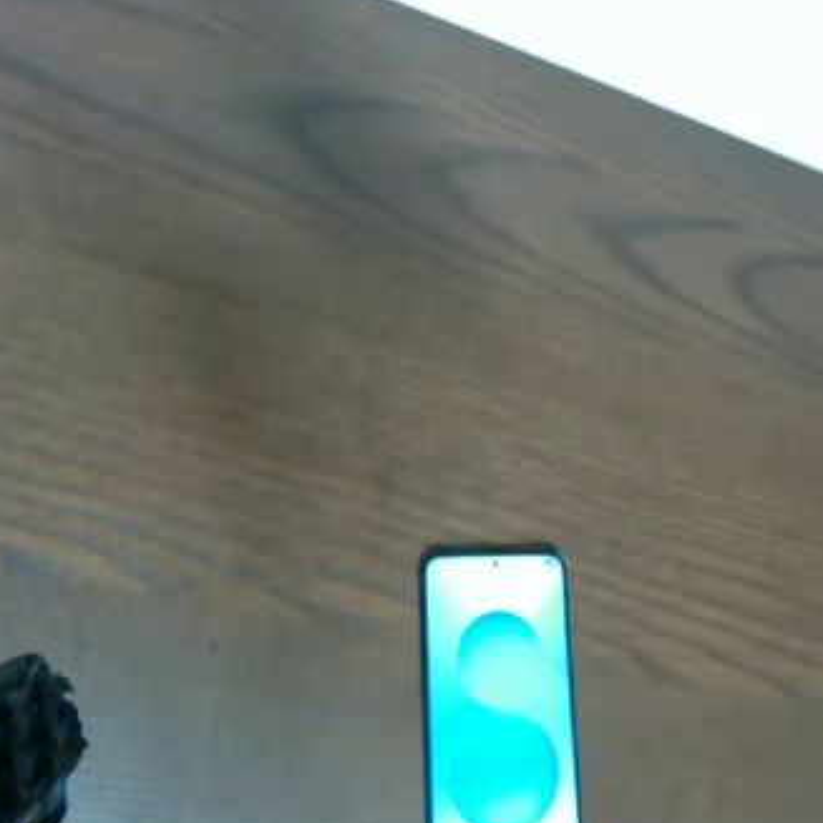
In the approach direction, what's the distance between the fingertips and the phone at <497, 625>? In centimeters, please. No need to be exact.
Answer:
approx. 24 cm
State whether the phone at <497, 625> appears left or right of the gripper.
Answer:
right
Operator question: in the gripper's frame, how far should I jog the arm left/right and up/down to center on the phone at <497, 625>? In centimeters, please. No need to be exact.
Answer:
right: 1 cm, down: 19 cm
